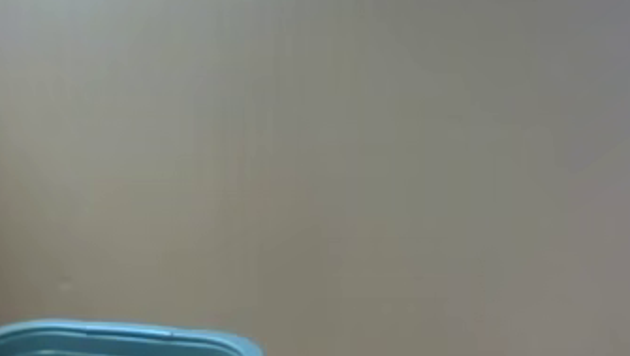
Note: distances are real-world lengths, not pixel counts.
Operator: distance pixel (110, 193) and pixel (31, 89)
Robot: 18.3 cm
Operator: i need the depth for pixel (305, 179)
Robot: 81.0 cm
Operator: Give me the range from the camera to pixel (110, 193).
Robot: 82.5 cm
Operator: Judging from the image, how far is pixel (437, 204) from pixel (482, 97)?
Robot: 14.1 cm
Operator: Where along the depth axis is pixel (256, 313), counting from the camera?
Robot: 84.3 cm
Operator: how far between pixel (305, 179) and pixel (431, 306)
Robot: 23.3 cm
Operator: depth from camera for pixel (31, 89)
Robot: 80.6 cm
Operator: How far into the scene is pixel (437, 204), counting from the camera?
Robot: 80.8 cm
